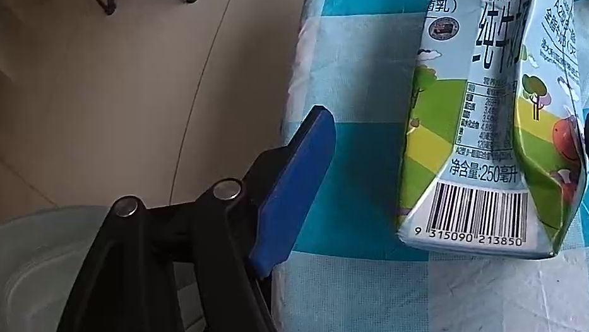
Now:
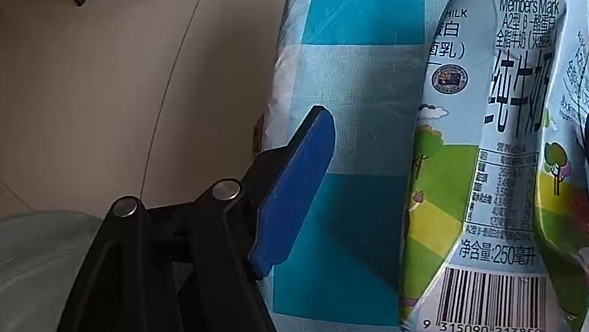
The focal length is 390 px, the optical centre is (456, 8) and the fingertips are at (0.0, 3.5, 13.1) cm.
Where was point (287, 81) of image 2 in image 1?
[308, 47]
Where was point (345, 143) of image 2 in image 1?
[356, 96]
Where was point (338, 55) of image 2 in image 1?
[352, 23]
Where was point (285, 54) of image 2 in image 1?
[307, 25]
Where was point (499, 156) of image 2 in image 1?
[485, 88]
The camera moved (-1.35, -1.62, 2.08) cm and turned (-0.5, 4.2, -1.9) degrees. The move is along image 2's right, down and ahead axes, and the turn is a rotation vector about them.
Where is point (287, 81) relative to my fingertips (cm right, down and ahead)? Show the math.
In image 1: (308, 47)
Lens distortion: too large to triangulate
Depth ≈ 15.2 cm
Right of the camera ≈ -7.2 cm
Down from the camera ≈ 3.1 cm
Offset = (right, down, depth) − fingertips = (-7.2, 3.1, 15.2) − (0.0, 3.5, 13.1) = (-7.2, -0.4, 2.1) cm
Would closing now pinch that exact spot? no
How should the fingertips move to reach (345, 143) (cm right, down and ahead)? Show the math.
In image 1: (356, 96)
Lens distortion: too large to triangulate
Depth ≈ 13.7 cm
Right of the camera ≈ -4.2 cm
Down from the camera ≈ 5.1 cm
Offset = (right, down, depth) − fingertips = (-4.2, 5.1, 13.7) − (0.0, 3.5, 13.1) = (-4.2, 1.6, 0.6) cm
Would closing now pinch that exact spot? maybe
